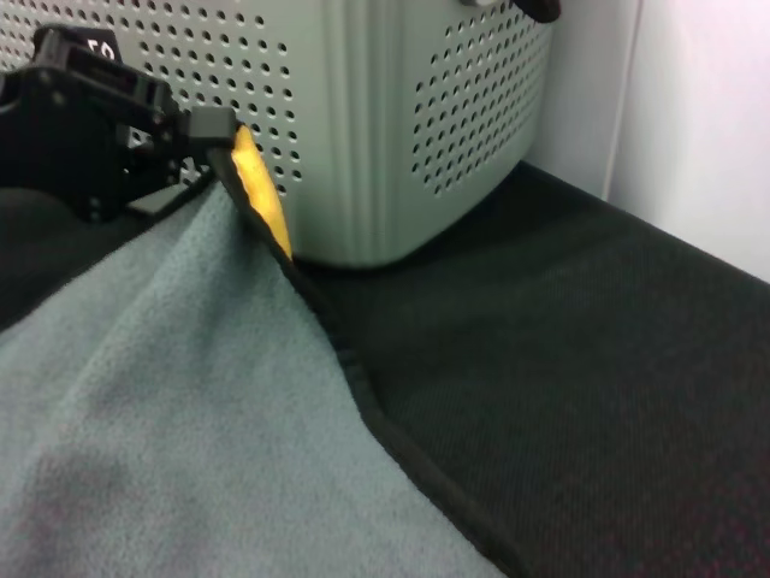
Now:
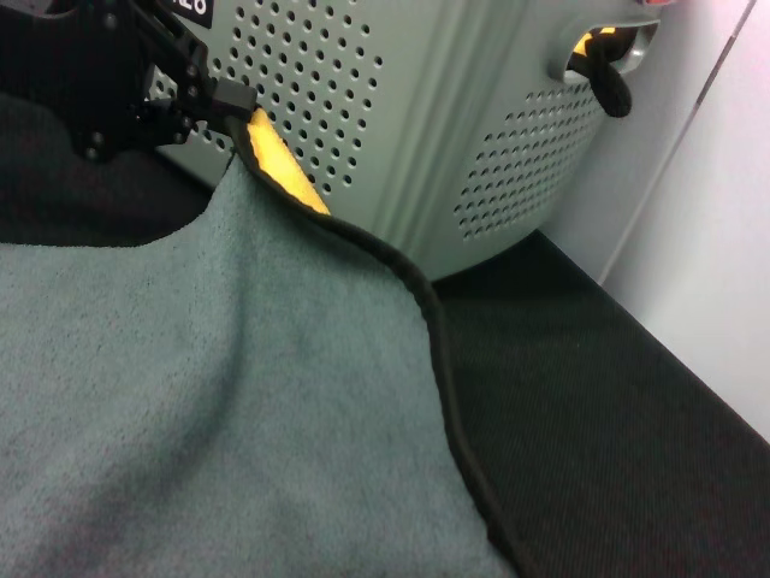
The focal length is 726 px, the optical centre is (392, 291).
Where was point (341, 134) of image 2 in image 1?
[274, 131]
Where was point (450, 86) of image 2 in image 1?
[357, 49]
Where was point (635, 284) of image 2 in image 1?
[639, 184]
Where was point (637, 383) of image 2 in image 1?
[655, 286]
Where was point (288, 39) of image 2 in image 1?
[194, 56]
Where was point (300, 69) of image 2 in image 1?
[215, 81]
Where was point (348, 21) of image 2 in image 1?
[240, 18]
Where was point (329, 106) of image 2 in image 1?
[254, 108]
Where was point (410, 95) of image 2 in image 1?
[324, 72]
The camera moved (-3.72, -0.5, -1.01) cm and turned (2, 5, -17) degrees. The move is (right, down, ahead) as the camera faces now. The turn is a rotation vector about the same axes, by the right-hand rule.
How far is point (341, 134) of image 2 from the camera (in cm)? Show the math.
Match in image 1: (274, 131)
Lens distortion: small
Without the rotation = (274, 131) rotated by (-2, -5, 17) degrees = (259, 118)
Parallax in x = 259 - 341 = -82 px
Pixels from centre = 259 - 392 = -133 px
Depth = (focal length * move right - pixels from centre * move ahead) / parallax = (726 * (-3.72) - (-133) * (-1.01)) / (-82) = (-2700.72 - 134.33) / (-82) = -2835.05 / (-82) = 34.6 cm
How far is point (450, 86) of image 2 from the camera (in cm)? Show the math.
Match in image 1: (357, 49)
Lens distortion: small
Without the rotation = (357, 49) rotated by (-2, -5, 17) degrees = (363, 67)
Parallax in x = 363 - 450 = -87 px
Pixels from centre = 363 - 392 = -29 px
Depth = (focal length * move right - pixels from centre * move ahead) / parallax = (726 * (-3.72) - (-29) * (-1.01)) / (-87) = (-2700.72 - 29.29) / (-87) = -2730.01 / (-87) = 31.4 cm
